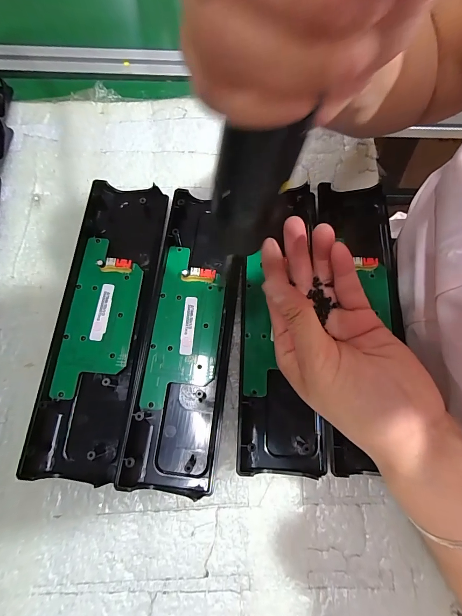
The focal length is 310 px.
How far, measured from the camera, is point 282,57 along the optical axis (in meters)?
0.08

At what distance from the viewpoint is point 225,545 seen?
0.22 m

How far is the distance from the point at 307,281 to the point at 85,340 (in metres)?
0.18

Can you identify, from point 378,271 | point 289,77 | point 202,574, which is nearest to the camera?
point 289,77

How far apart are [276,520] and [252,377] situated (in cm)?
10.4

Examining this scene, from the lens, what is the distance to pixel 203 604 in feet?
0.69

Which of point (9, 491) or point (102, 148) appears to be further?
point (102, 148)

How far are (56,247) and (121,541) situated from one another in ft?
0.80

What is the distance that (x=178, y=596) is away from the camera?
21.1cm

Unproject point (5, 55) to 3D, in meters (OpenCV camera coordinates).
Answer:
(-0.264, -0.296, 0.361)

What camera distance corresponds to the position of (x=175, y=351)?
251mm

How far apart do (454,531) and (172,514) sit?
0.575ft

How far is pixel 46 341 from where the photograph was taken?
259 millimetres

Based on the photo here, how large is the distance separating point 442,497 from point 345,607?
0.12 metres

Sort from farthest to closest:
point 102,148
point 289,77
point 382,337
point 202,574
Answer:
point 102,148 > point 202,574 > point 382,337 > point 289,77

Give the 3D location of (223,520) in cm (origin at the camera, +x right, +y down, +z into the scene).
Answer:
(-0.6, 15.6, 22.6)

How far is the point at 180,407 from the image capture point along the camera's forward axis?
24.5 cm

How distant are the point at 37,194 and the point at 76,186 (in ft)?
0.12

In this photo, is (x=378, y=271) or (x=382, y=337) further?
(x=378, y=271)

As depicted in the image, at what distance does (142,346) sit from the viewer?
10.01 inches

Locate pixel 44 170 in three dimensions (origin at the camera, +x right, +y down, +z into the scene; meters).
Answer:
(-0.187, -0.137, 0.309)

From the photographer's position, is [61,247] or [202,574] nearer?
[202,574]

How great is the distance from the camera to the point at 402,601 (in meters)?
0.21
